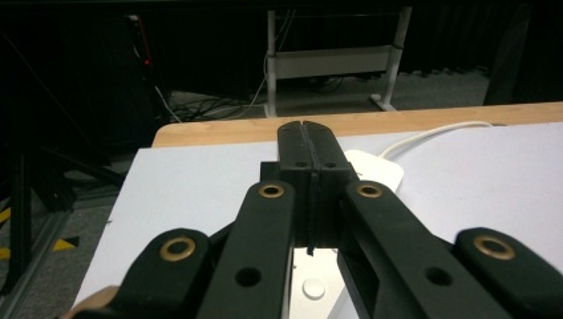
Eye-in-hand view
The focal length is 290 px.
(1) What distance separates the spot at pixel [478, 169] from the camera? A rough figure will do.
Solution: 0.35 metres.
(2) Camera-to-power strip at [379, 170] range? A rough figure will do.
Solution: 0.30 metres.
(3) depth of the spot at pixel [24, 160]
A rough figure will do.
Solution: 1.02 metres.
